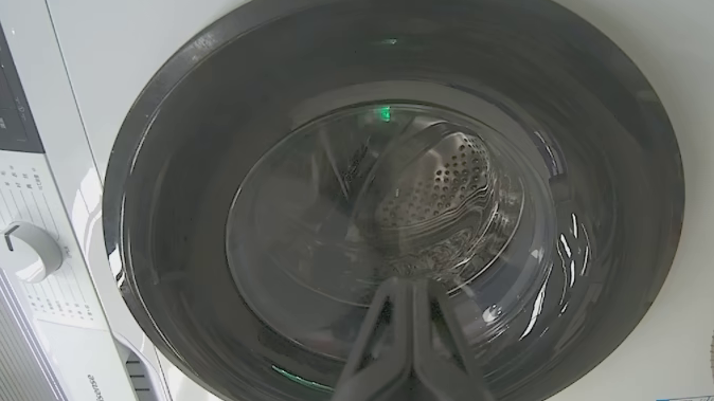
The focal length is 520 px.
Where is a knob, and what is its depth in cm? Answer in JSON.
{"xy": [29, 252], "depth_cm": 42.3}
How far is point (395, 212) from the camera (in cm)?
48.1
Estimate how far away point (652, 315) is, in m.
0.512
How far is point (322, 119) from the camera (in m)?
0.378
